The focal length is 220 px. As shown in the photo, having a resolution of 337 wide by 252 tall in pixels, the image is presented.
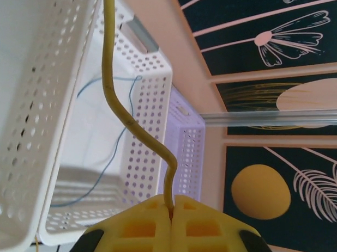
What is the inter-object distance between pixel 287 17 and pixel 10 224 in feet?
1.613

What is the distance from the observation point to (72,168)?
30.8 cm

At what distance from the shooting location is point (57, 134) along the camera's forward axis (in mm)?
200

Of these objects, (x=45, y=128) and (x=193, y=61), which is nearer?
(x=45, y=128)

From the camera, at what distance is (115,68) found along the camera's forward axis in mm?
391

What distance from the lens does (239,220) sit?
0.708 m

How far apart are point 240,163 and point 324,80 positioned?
1.181 ft

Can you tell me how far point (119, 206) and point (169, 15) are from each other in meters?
0.369

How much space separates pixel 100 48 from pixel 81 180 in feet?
0.704

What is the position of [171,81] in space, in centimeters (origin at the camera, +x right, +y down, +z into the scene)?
(0.6, -8.6, 42.4)

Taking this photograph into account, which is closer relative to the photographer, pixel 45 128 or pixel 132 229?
pixel 132 229

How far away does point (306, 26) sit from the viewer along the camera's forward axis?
401 mm

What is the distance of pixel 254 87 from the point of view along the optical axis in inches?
24.50

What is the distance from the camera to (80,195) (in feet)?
1.047

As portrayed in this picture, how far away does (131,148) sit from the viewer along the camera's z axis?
1.352 feet

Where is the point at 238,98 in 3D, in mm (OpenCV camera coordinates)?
(225, -88, 700)

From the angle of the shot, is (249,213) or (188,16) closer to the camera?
(188,16)
